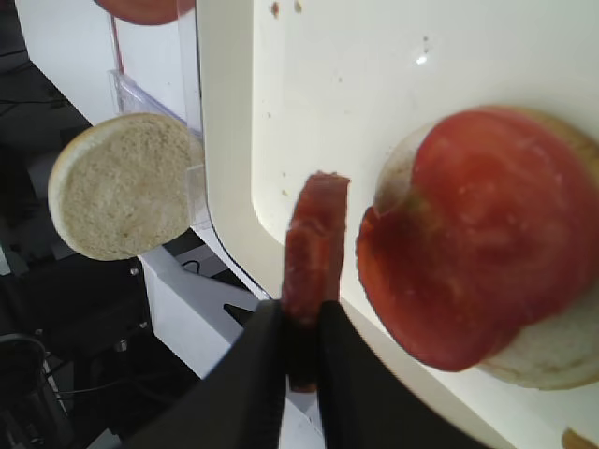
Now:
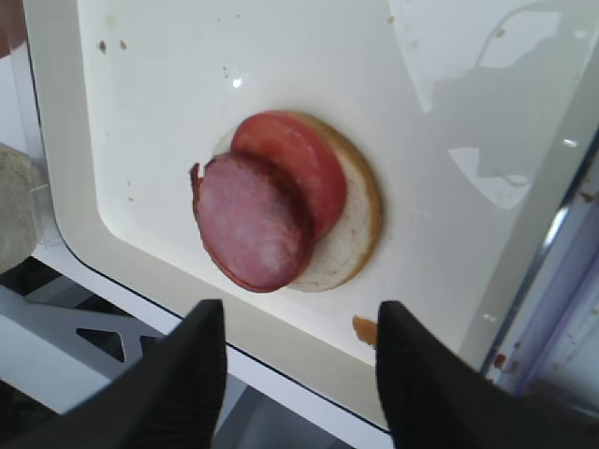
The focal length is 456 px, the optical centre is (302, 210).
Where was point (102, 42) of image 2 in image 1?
[275, 4]
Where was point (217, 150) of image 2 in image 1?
[396, 153]
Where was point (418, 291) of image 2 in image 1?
out of view
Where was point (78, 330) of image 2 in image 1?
[225, 306]
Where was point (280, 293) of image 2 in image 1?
hidden
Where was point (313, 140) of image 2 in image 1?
[566, 165]
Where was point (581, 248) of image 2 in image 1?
out of view
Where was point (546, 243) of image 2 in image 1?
out of view
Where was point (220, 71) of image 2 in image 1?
[418, 41]
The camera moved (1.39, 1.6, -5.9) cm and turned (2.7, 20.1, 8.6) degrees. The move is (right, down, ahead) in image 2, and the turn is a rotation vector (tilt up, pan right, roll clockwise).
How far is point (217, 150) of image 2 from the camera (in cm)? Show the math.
Same point in image 1: (396, 153)
Lens distortion: small
Corrected for the turn = (396, 153) rotated by (-2.7, -20.1, -8.6) degrees = (227, 174)
Shift in y = 174 - 150 = 24 px
Pixels from centre = 174 - 210 = -36 px
Depth = (focal length * move down - pixels from centre * move ahead) / shift = (456 * 1.6 - (-36) * (-5.9)) / 24 = (729.6 - 212.4) / 24 = 517.2 / 24 = 21.6 cm
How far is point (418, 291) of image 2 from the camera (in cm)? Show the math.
Same point in image 1: out of view, so can't triangulate
Estimated depth ≈ 20.2 cm
